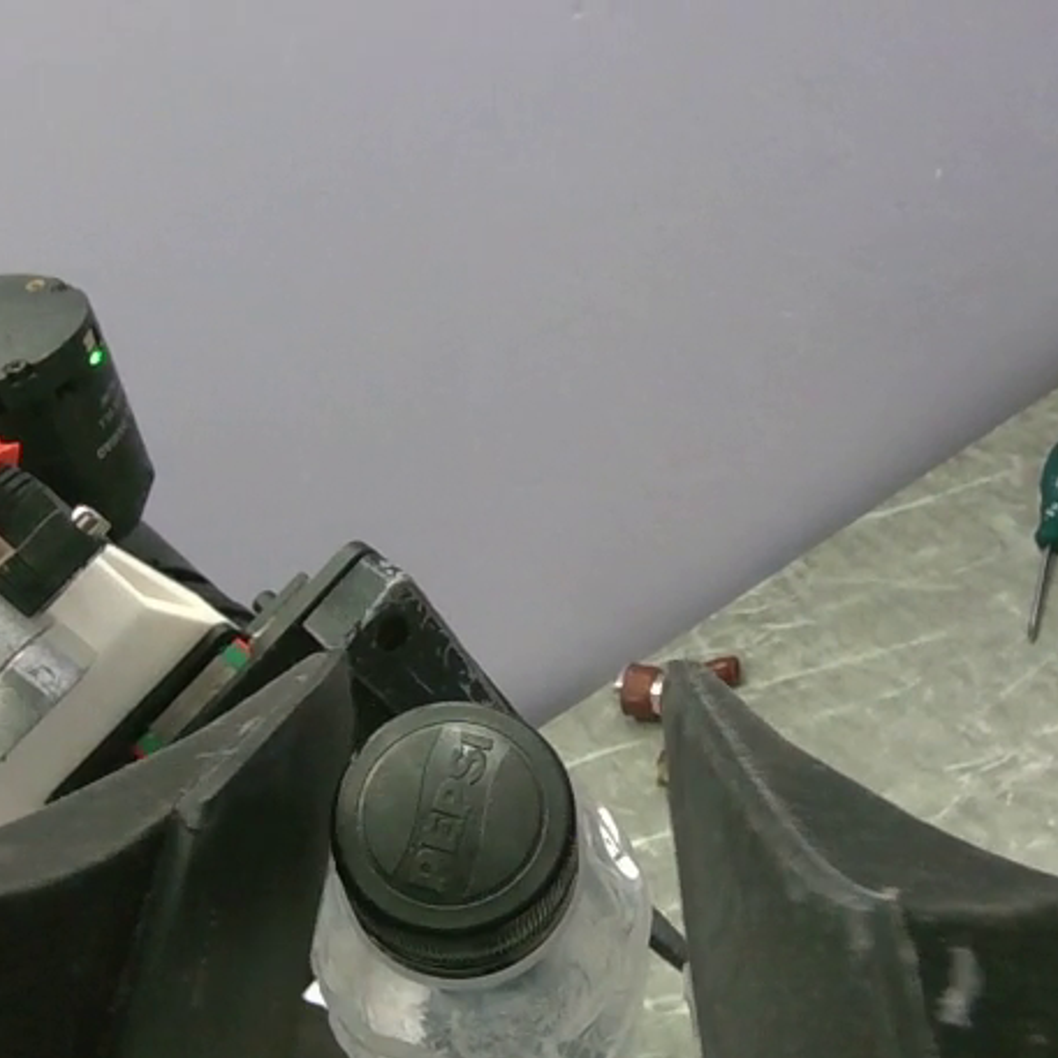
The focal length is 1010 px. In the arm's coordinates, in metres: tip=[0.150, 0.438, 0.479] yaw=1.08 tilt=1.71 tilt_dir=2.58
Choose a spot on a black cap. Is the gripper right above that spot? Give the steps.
Black cap: pixel (452, 913)
Spot straight below the gripper: below the image
Gap right in the image ≈ -0.009 m
Gap up in the image ≈ -0.032 m (measured parallel to the ground, though from here the point appears above the landing spot)
Image right, in the arm's axes = (cos(yaw), sin(yaw)) = (cos(1.08), sin(1.08)) = (0.471, 0.882)
Image up, in the arm's axes = (-sin(yaw), cos(yaw)) = (-0.882, 0.471)
Move = gap right * image right + gap up * image up = -0.009 * (0.471, 0.882) + (-0.032) * (-0.882, 0.471) = (0.024, -0.023) m
Goal = tip + move = (0.150, 0.438) + (0.024, -0.023) = (0.174, 0.415) m
Distance to move = sqrt(0.024^2 + (-0.023)^2) = 0.033 m
Lined up (within 0.02 m)? 0.033 >= 0.02, so no
